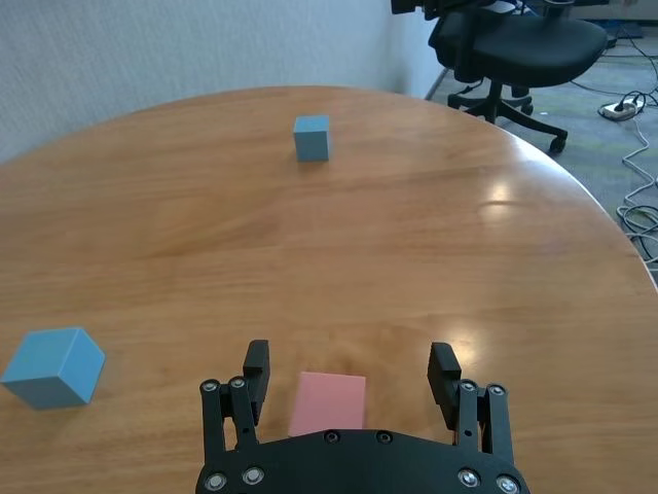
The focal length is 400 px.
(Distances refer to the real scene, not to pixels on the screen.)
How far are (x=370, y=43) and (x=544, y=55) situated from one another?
58.4cm

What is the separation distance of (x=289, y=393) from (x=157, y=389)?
0.07m

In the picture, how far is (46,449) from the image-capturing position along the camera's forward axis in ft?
0.66

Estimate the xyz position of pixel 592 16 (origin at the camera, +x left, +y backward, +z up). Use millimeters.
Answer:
(-1895, -2825, 1653)

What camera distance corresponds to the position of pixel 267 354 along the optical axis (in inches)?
6.91

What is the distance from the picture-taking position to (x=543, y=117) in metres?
1.91

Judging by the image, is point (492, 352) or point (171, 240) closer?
point (492, 352)

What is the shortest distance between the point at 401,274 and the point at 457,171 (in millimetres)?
132

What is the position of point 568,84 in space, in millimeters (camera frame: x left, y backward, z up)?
(-1311, -2149, 894)

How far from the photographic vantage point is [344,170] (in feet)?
1.19

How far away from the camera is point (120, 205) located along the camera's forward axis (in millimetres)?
354

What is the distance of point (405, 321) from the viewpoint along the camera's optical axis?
0.24 metres

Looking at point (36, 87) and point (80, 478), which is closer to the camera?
point (80, 478)

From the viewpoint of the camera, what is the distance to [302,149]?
0.37 meters

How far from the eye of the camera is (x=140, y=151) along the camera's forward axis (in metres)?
0.42

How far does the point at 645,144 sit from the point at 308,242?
1974 millimetres

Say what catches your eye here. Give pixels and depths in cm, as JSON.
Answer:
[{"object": "black office chair", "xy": [514, 46], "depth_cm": 139.0}]

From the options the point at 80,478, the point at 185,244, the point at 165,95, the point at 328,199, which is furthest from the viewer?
the point at 165,95
